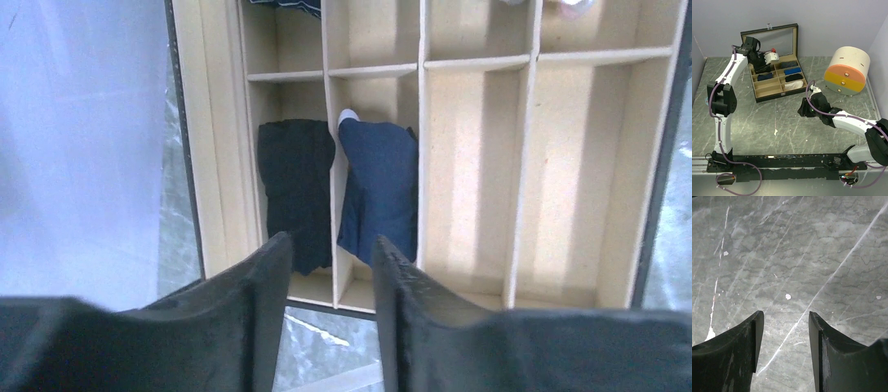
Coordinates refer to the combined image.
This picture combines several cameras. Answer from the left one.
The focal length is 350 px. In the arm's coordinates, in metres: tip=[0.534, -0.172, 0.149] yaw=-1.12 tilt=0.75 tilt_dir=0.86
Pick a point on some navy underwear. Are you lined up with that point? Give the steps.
Navy underwear: pixel (380, 192)
Going straight down, the gripper lands at: (380, 200)
Gap right in the picture ≈ 0.000 m
Gap up in the picture ≈ 0.005 m
Picture right, in the arm's axes = (cos(yaw), sin(yaw)) = (cos(-1.12), sin(-1.12)) = (0.436, -0.900)
Picture up, in the arm's axes = (-sin(yaw), cos(yaw)) = (0.900, 0.436)
Move = gap right * picture right + gap up * picture up = 0.000 * (0.436, -0.900) + 0.005 * (0.900, 0.436) = (0.005, 0.002) m
New position = tip + move = (0.534, -0.172) + (0.005, 0.002) = (0.539, -0.170) m
Length of the move = sqrt(0.005^2 + 0.002^2) = 0.005 m
Lined up (within 0.02 m)? 0.005 < 0.02, so yes
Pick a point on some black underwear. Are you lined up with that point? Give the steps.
Black underwear: pixel (296, 188)
Going straight down, the gripper lands at: (380, 200)
Gap right in the picture ≈ -0.058 m
Gap up in the picture ≈ 0.005 m
Picture right, in the arm's axes = (cos(yaw), sin(yaw)) = (cos(-1.12), sin(-1.12)) = (0.436, -0.900)
Picture up, in the arm's axes = (-sin(yaw), cos(yaw)) = (0.900, 0.436)
Move = gap right * picture right + gap up * picture up = -0.058 * (0.436, -0.900) + 0.005 * (0.900, 0.436) = (-0.021, 0.054) m
New position = tip + move = (0.534, -0.172) + (-0.021, 0.054) = (0.513, -0.118) m
Length of the move = sqrt((-0.021)^2 + 0.054^2) = 0.058 m
Lined up (within 0.02 m)? 0.058 >= 0.02, so no
